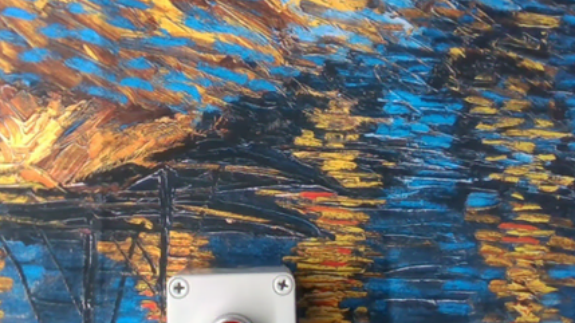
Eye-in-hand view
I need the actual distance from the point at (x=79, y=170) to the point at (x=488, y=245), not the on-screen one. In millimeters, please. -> 275 mm
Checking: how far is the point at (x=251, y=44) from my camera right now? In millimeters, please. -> 409 mm
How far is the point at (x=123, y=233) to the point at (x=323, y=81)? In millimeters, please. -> 167 mm
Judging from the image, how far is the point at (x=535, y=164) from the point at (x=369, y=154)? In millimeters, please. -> 112 mm
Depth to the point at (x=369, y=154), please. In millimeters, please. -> 406 mm
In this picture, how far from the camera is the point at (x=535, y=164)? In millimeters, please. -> 411 mm
